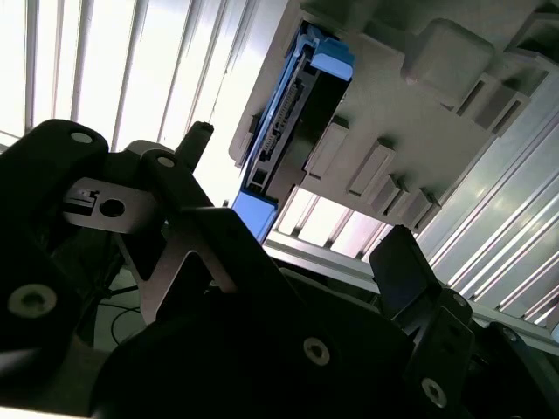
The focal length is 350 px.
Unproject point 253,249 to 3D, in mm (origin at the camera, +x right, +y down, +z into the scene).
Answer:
(-6, 10, 82)

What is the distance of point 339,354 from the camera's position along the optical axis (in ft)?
0.22

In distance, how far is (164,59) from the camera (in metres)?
0.28

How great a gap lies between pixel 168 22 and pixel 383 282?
25.4cm

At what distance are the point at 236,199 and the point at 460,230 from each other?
0.951 feet

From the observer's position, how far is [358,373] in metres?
0.07

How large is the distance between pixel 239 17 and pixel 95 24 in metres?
0.12

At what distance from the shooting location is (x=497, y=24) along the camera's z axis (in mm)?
256

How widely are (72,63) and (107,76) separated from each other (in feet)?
0.10

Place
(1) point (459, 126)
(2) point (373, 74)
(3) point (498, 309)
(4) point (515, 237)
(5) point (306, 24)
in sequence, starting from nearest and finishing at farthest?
(5) point (306, 24) < (2) point (373, 74) < (1) point (459, 126) < (4) point (515, 237) < (3) point (498, 309)

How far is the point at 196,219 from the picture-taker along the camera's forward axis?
83mm

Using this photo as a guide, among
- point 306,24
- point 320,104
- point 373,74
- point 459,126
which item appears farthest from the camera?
point 459,126

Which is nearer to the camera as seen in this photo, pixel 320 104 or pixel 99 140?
pixel 99 140

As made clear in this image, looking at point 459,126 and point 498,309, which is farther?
point 498,309

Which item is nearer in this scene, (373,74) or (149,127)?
(373,74)

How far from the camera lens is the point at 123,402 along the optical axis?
5.2cm

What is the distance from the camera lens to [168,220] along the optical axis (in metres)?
0.09

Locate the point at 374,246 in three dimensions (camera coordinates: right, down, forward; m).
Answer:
(0.105, 0.043, 0.380)

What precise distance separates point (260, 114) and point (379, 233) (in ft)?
0.59

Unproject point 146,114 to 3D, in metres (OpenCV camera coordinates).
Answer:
(-0.120, -0.084, 0.312)

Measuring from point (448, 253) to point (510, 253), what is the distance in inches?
2.68

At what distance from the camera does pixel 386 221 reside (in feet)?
1.16

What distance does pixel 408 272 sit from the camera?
0.13 meters
